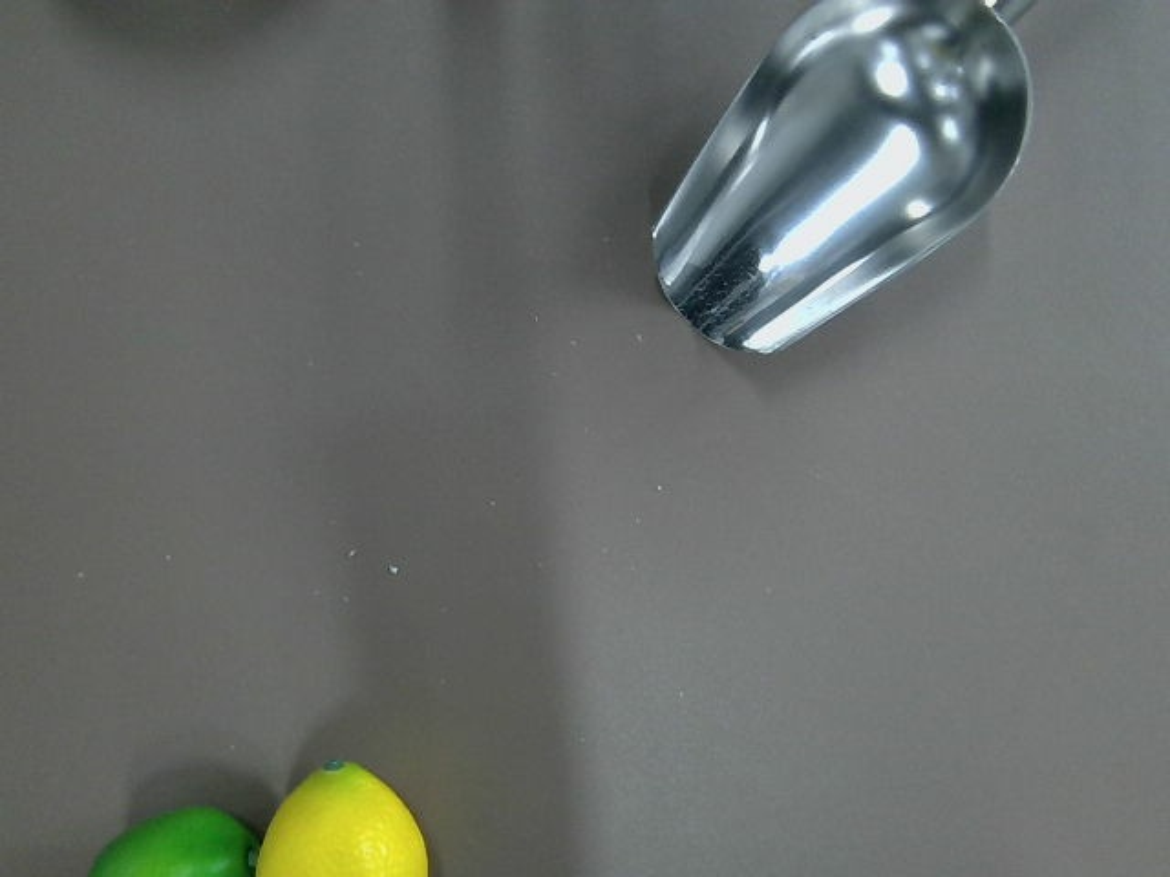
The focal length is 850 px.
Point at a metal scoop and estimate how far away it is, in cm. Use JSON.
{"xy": [874, 132], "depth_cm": 31.5}
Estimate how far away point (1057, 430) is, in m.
0.34
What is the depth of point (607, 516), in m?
0.36
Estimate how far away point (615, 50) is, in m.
0.35
